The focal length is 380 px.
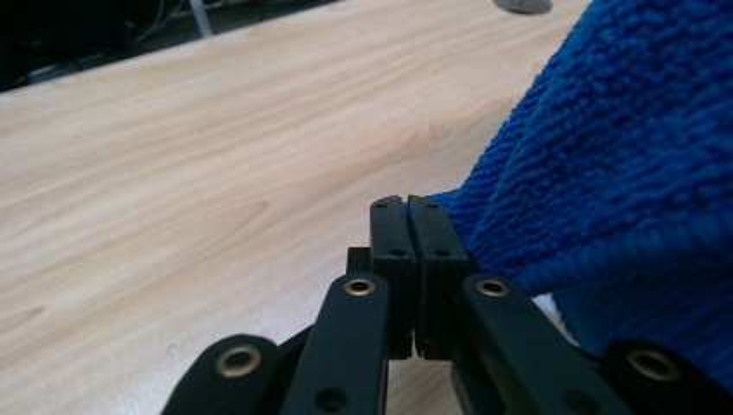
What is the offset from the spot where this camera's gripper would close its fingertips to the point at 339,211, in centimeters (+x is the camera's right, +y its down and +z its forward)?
(-2.3, -0.6, 6.8)

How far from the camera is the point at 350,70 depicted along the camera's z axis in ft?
0.841

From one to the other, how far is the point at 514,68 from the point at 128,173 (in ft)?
0.815

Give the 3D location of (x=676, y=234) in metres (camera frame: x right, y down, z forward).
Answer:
(0.056, 0.005, 0.067)

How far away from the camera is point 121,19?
1.126 metres

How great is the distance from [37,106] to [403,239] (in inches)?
10.49

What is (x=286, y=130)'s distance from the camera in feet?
0.714

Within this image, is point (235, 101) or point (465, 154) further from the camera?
point (235, 101)

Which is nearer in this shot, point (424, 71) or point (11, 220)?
point (11, 220)

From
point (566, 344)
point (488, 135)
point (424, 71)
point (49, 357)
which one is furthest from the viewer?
point (424, 71)

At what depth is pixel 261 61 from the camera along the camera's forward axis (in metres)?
0.263

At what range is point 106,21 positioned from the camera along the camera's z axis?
1124 millimetres

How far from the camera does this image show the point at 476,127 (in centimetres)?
22.0

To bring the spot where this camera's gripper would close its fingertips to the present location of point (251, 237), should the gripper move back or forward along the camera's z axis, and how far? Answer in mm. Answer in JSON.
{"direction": "forward", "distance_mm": 58}

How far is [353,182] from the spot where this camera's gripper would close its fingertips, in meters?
0.084

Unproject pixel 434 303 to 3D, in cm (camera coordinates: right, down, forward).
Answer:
(1.4, 2.0, 7.9)

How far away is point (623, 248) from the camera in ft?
0.245

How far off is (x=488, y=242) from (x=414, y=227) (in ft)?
0.089

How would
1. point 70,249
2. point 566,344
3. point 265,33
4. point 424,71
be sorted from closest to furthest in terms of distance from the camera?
point 566,344 < point 70,249 < point 424,71 < point 265,33

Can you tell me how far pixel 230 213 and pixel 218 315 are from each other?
51 mm

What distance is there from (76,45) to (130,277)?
150.5 cm

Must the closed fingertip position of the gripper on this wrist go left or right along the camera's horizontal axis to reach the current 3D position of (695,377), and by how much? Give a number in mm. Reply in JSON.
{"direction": "right", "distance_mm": 38}

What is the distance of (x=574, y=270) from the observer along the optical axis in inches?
3.36

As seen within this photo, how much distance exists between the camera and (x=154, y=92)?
0.790 feet

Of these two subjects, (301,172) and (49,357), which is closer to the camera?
(49,357)

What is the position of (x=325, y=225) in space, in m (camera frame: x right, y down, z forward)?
(-0.019, 0.008, 0.176)

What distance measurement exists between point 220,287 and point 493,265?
0.362ft
